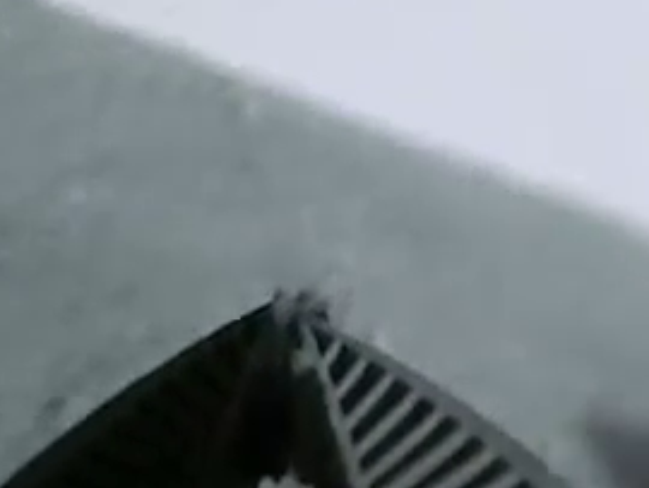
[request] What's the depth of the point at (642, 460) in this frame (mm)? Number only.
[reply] 381
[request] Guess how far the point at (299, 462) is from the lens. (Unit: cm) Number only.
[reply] 12.2
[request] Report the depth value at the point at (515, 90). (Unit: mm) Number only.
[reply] 470
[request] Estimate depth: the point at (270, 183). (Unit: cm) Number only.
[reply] 40.2
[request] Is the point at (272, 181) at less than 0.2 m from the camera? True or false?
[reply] False
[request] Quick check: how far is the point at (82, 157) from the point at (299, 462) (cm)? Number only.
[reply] 25.5
